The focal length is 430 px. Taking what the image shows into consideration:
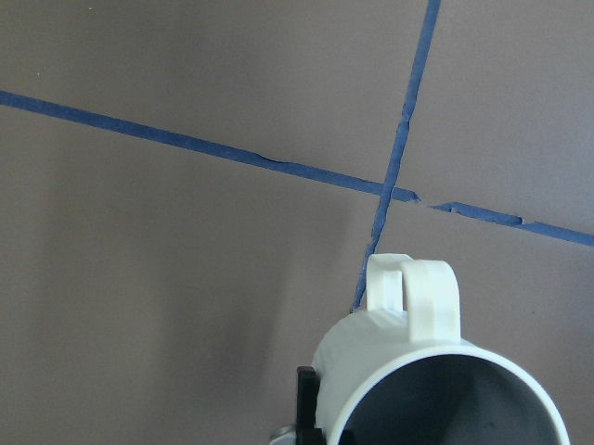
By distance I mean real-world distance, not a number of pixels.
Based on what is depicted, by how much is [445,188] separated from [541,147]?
0.091m

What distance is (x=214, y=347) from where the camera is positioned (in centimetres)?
36.1

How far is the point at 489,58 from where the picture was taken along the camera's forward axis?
35.2 cm

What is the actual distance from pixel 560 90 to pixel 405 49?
140mm

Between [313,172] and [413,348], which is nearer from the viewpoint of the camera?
[413,348]

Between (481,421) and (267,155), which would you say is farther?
(267,155)

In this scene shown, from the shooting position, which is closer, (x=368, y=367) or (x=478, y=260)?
(x=368, y=367)

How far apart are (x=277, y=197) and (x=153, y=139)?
106mm

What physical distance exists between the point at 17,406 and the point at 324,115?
0.343 metres

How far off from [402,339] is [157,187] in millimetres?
240

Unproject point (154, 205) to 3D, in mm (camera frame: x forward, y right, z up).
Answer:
(339, -112, 16)

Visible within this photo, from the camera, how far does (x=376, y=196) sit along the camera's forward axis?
358mm

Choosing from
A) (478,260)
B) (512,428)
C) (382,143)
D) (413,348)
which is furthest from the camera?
(478,260)

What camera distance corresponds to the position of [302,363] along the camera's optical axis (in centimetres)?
37.2

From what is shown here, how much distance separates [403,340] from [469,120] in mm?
255

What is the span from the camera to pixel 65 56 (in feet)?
1.040

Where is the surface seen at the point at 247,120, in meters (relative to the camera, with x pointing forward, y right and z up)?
(0.338, -0.039, 0.082)

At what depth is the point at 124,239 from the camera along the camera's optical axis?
34.1 cm

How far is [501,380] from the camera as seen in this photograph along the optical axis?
0.190 m

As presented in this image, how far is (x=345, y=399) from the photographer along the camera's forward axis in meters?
0.157

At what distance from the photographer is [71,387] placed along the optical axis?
35.2 cm

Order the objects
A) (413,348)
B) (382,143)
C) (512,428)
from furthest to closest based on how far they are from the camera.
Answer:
(382,143)
(512,428)
(413,348)

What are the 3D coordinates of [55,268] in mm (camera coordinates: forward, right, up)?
(338, -190, -34)
